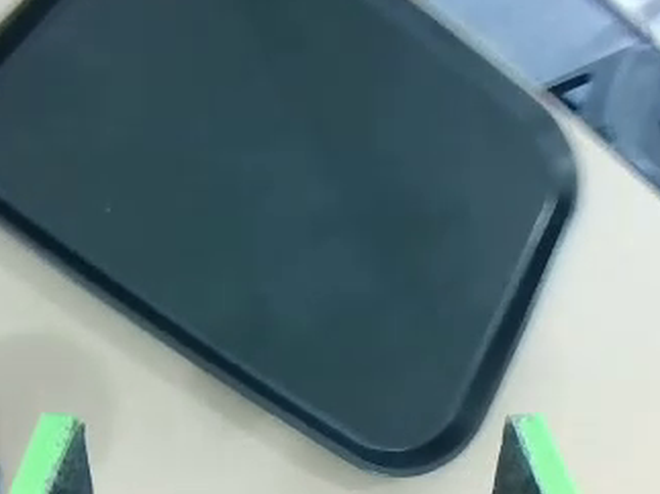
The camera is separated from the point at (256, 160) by 39.7 centimeters.
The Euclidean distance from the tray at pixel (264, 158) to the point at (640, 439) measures 31.2 centimeters.
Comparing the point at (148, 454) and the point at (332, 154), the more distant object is the point at (332, 154).
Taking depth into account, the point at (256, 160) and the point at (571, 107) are 108.3 centimeters apart.
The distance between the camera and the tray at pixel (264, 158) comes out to 39.9 centimeters.
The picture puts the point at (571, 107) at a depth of 133.4 centimeters.
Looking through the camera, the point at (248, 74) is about 40.5 centimeters away.
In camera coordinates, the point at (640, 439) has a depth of 46.1 centimeters.
